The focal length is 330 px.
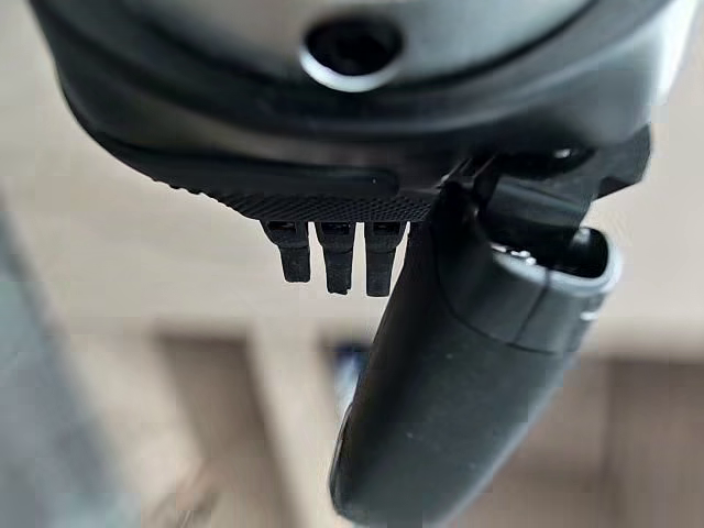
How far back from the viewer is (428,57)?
4.1cm

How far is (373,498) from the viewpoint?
7.6 centimetres

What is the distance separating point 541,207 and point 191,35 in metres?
0.054

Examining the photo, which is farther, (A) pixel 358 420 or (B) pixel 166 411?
(B) pixel 166 411

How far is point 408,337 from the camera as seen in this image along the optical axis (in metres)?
0.062

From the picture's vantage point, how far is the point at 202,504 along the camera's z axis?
1.827ft

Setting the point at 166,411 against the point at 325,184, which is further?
the point at 166,411

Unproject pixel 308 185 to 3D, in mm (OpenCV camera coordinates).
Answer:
(-11, -17, 60)

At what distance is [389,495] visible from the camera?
0.075m

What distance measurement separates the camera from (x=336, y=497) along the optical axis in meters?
0.084

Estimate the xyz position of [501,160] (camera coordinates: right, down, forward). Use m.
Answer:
(0.022, -0.019, 0.054)

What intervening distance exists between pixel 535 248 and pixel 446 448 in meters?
0.042

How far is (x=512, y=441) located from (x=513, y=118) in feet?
0.186

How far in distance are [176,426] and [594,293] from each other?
29.43 inches

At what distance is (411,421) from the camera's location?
66mm

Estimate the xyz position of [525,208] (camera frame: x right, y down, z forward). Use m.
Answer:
(0.025, -0.011, 0.053)

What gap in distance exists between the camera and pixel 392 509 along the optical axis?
0.251 ft

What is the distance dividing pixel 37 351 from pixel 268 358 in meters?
0.448

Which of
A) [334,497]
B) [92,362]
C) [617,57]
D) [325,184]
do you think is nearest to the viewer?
[617,57]

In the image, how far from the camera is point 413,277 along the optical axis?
6.2 centimetres

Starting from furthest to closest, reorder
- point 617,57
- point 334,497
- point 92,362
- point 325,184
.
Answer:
point 92,362 → point 334,497 → point 325,184 → point 617,57
